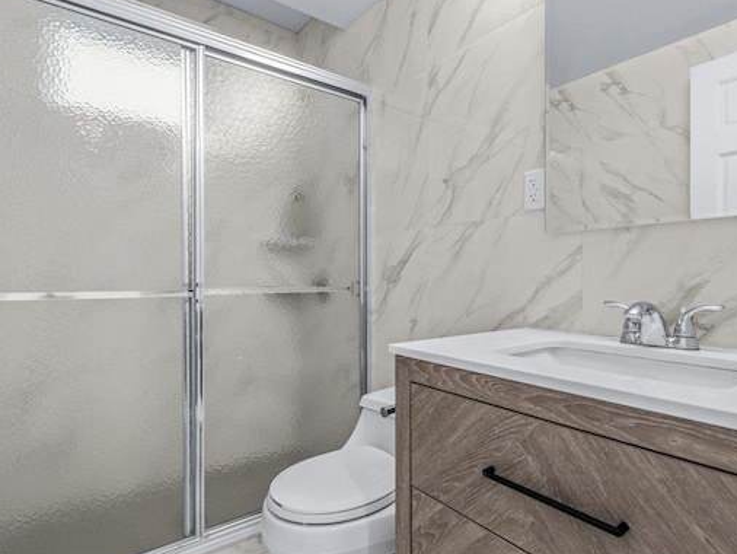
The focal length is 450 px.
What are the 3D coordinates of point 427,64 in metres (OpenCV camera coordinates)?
(0.24, -0.86, 1.84)

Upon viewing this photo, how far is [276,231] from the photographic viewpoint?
1.91 metres

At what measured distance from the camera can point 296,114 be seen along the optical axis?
1.99 meters

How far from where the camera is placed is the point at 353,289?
215cm

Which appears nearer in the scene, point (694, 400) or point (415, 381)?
point (694, 400)

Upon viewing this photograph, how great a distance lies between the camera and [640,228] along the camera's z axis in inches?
45.0

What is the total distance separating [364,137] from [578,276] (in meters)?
1.31

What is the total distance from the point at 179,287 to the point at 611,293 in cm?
144

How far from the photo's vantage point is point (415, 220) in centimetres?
190

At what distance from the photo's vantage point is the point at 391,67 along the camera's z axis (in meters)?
2.06

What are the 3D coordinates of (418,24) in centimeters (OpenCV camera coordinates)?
(21, -105, 189)

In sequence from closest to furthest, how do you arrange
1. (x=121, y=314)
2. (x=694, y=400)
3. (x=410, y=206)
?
(x=694, y=400)
(x=121, y=314)
(x=410, y=206)

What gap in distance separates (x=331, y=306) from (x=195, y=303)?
1.97 feet

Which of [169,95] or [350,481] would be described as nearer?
[350,481]

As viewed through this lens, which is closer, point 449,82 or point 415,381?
point 415,381

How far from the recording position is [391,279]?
2058 millimetres

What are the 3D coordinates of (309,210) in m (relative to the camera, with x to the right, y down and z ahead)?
(-0.25, -0.29, 2.01)

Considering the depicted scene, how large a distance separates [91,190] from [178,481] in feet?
3.49

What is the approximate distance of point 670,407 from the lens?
55cm

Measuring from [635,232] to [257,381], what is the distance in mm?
1466

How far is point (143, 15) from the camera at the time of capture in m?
1.60

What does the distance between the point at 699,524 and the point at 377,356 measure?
5.40 ft

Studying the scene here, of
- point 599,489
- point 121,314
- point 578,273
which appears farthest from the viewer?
point 121,314
